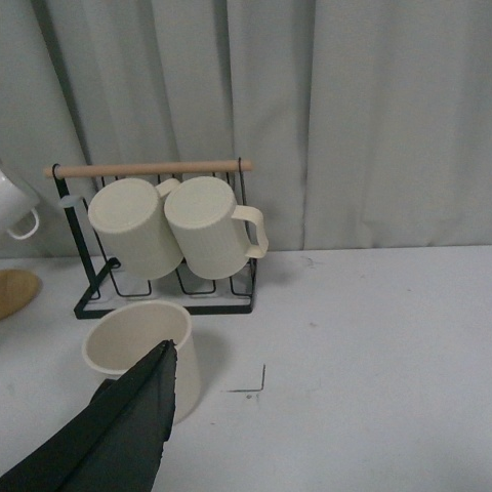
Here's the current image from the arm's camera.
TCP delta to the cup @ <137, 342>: Left by 166 mm, down by 219 mm, forward by 235 mm.
